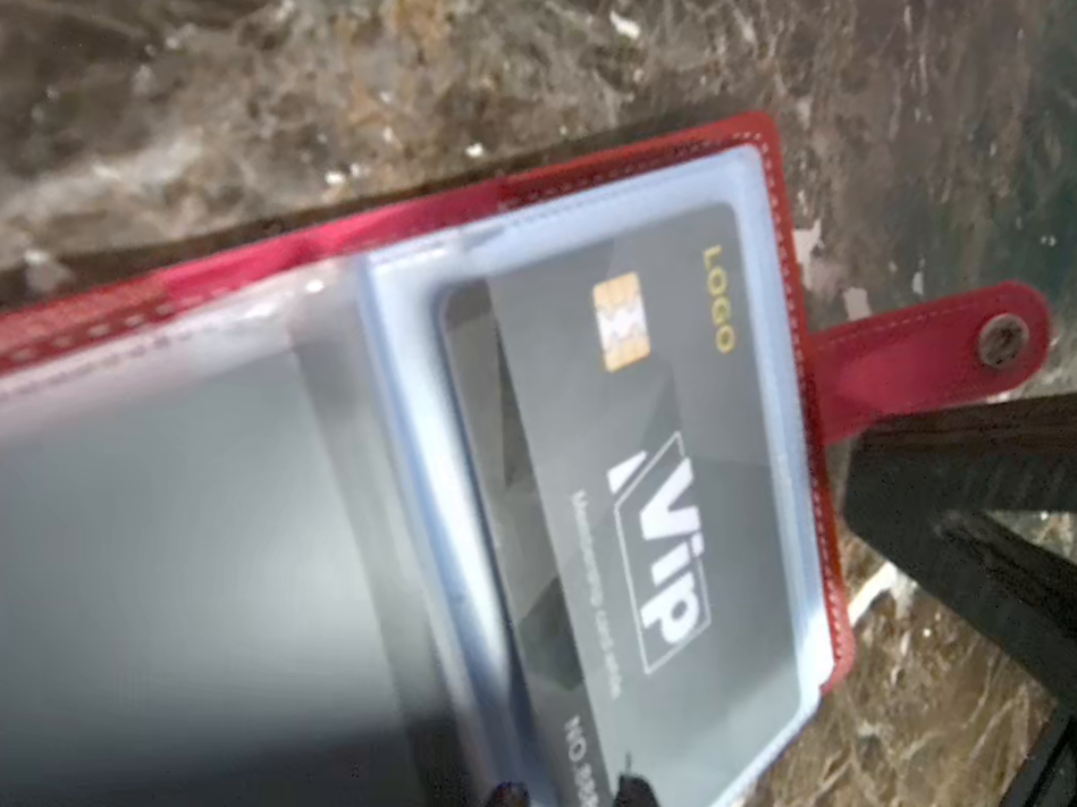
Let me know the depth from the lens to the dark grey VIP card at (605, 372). 10.3 cm
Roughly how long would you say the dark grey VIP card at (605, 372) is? 8.4 cm
